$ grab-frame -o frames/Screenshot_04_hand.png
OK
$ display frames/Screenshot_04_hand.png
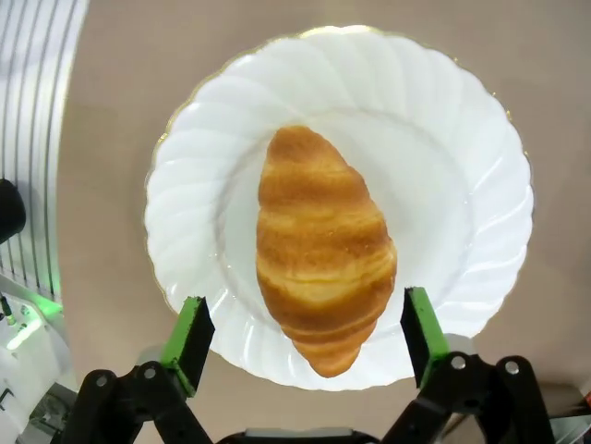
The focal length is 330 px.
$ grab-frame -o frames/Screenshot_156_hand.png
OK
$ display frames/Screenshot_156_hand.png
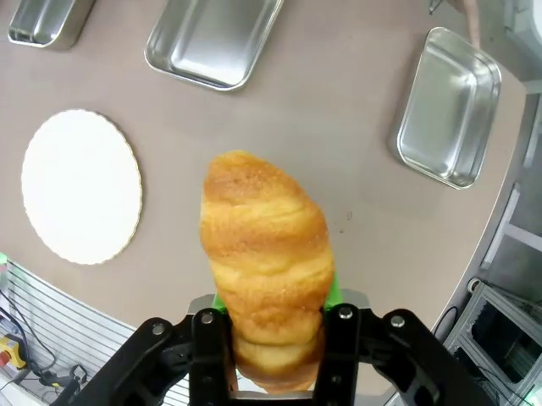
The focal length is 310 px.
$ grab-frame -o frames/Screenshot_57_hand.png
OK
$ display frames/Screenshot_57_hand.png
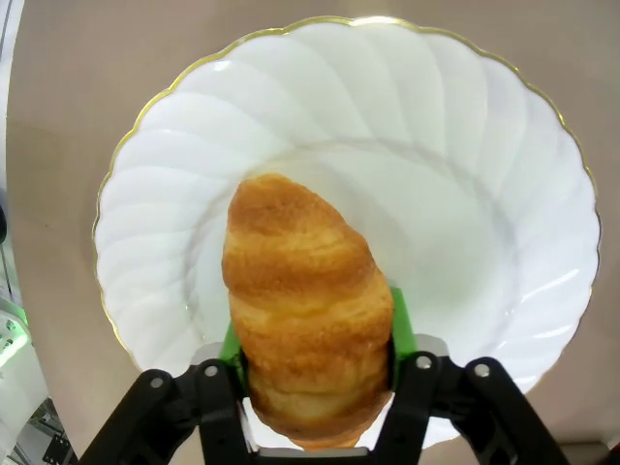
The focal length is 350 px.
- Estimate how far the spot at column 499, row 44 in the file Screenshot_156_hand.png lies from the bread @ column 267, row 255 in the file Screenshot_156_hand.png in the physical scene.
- 172.9 centimeters
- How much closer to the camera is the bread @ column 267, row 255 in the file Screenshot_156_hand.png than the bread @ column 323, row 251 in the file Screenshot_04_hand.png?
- 3.9 centimeters
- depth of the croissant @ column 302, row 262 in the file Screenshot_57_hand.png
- 9.9 centimeters
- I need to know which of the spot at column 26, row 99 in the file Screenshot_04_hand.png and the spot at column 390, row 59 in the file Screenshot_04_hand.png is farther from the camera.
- The spot at column 26, row 99 in the file Screenshot_04_hand.png
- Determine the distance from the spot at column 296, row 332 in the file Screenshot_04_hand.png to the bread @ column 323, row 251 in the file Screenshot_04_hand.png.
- 4.7 centimeters
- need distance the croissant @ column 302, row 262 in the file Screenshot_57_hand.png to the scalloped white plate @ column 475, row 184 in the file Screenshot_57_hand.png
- 6.3 centimeters
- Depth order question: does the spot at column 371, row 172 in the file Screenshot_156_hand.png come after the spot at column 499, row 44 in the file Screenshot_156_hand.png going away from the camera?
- No
